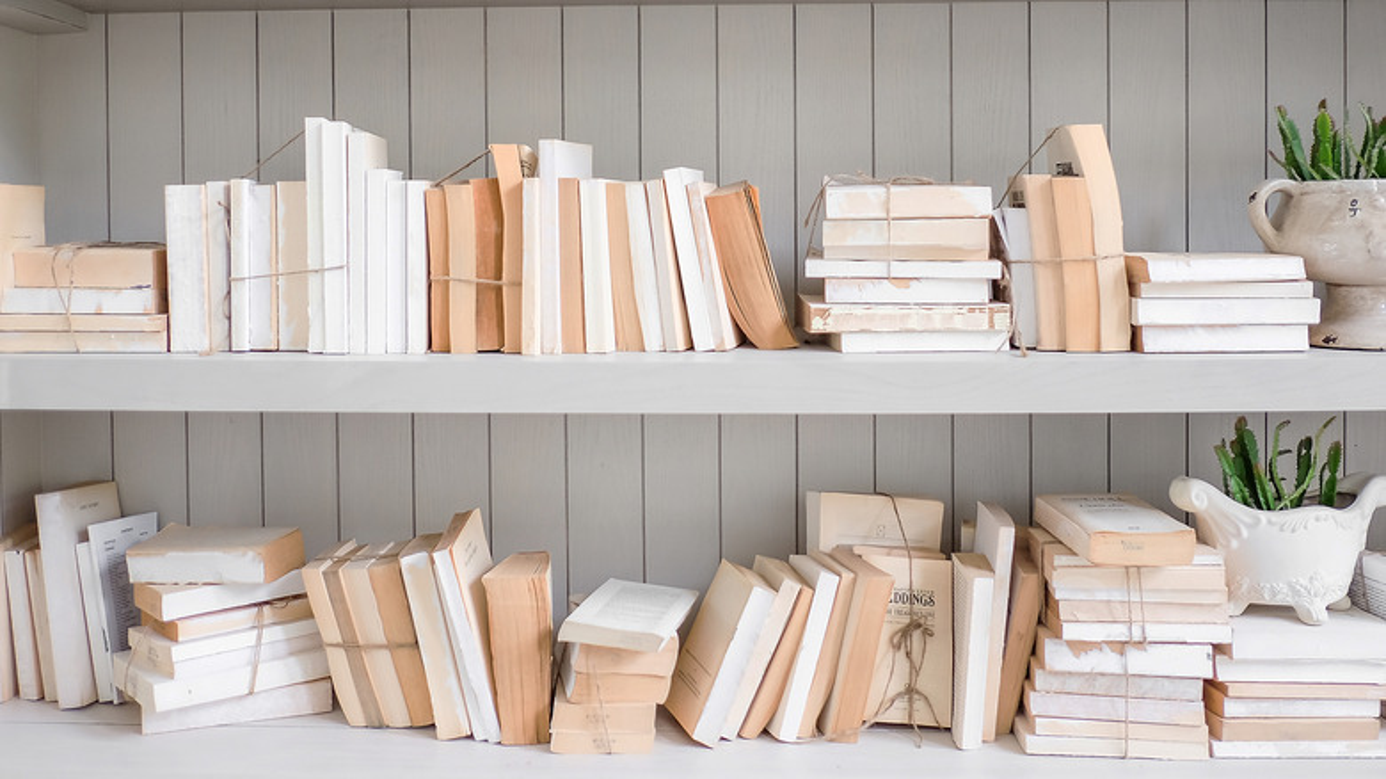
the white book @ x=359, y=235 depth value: 1.6 meters
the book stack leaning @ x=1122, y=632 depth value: 1.6 meters
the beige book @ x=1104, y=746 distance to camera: 1.6 meters
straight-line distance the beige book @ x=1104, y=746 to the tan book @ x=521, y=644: 0.6 meters
